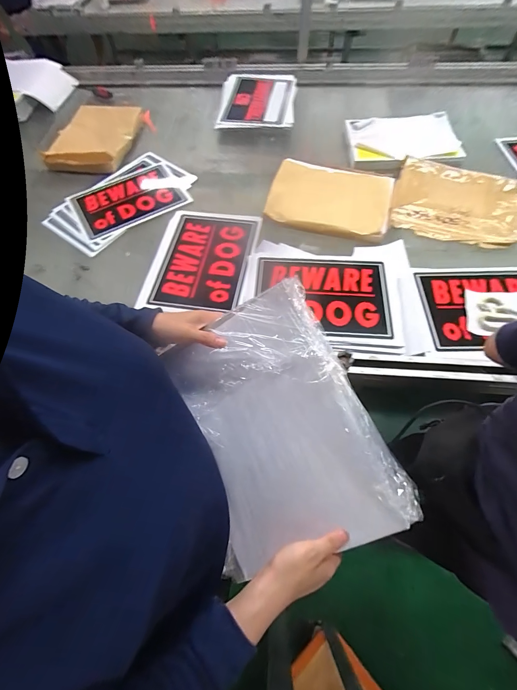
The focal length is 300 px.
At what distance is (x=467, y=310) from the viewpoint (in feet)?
2.402

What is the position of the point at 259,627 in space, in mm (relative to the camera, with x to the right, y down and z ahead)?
(1, 299, 323)

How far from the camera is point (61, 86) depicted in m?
1.334

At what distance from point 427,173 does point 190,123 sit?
3.046 ft

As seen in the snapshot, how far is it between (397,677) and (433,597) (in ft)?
1.032

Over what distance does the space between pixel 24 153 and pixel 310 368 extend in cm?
135.6

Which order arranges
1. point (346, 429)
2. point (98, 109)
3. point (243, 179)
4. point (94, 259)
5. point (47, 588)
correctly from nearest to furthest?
point (47, 588) → point (346, 429) → point (94, 259) → point (243, 179) → point (98, 109)

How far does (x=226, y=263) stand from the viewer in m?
0.824

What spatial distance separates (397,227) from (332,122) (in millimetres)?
571

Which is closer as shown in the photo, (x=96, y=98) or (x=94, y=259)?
(x=94, y=259)

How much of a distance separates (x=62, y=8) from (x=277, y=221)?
2.262 meters

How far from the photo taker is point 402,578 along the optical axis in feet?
4.032

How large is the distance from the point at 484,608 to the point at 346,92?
207.0 cm

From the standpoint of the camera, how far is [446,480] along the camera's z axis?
49.0 centimetres

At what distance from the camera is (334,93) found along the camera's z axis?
132.2 centimetres

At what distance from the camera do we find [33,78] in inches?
50.54

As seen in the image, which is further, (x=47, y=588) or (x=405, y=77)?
(x=405, y=77)

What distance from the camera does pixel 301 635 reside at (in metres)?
1.013

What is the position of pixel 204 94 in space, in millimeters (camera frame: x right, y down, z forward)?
(-239, -1101, 1342)

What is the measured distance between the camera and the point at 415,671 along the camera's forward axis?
1.116 meters

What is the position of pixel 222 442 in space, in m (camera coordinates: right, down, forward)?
(-0.053, 0.146, 0.458)

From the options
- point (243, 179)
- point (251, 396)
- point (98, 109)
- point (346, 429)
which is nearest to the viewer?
point (346, 429)

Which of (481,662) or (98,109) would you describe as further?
(98,109)
